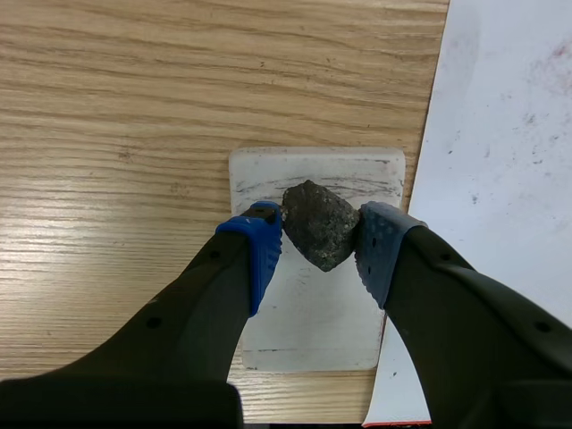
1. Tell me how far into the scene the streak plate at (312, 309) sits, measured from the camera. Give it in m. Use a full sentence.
From the look of it, the streak plate at (312, 309) is 0.148 m from the camera.
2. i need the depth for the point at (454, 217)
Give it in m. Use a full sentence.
The point at (454, 217) appears at a camera distance of 0.145 m.
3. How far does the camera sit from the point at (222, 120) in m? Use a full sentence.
The camera is separated from the point at (222, 120) by 0.127 m.
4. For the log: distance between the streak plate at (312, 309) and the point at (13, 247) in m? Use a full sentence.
The actual distance between the streak plate at (312, 309) and the point at (13, 247) is close to 0.127 m.
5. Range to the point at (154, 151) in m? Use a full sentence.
The picture puts the point at (154, 151) at a depth of 0.131 m.
